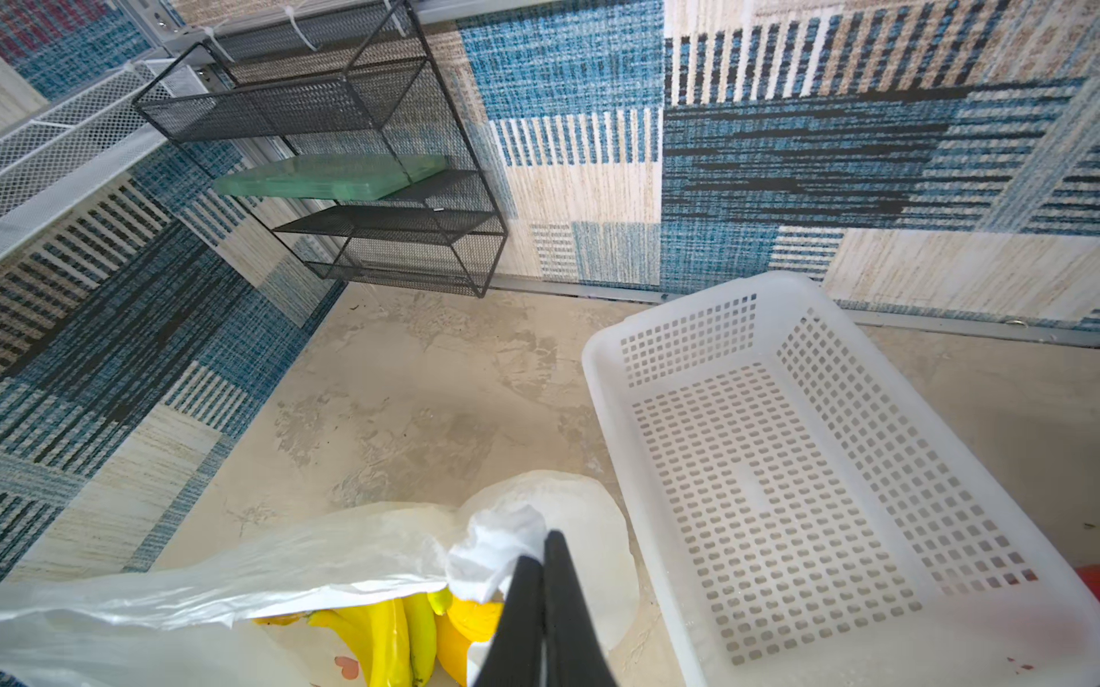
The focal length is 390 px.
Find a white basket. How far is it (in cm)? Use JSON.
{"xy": [845, 559], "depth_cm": 37.6}
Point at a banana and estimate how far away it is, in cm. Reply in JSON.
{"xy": [418, 609], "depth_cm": 35.8}
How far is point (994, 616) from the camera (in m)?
0.281
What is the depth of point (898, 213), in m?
0.430
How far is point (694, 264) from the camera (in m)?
0.569
